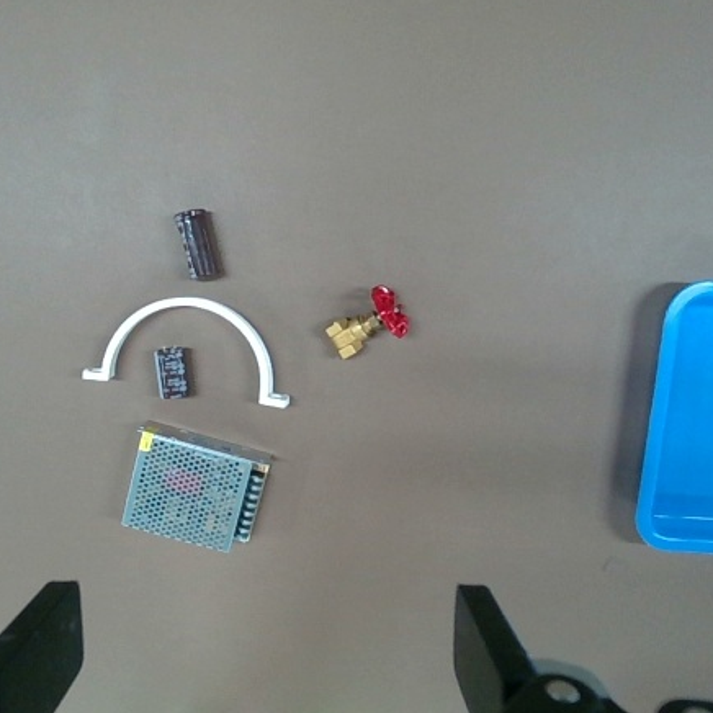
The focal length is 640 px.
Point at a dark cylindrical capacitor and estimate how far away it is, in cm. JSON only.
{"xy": [200, 244], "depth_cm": 58.5}
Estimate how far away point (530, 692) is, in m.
0.106
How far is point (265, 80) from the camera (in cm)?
57.9
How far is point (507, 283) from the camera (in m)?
0.607
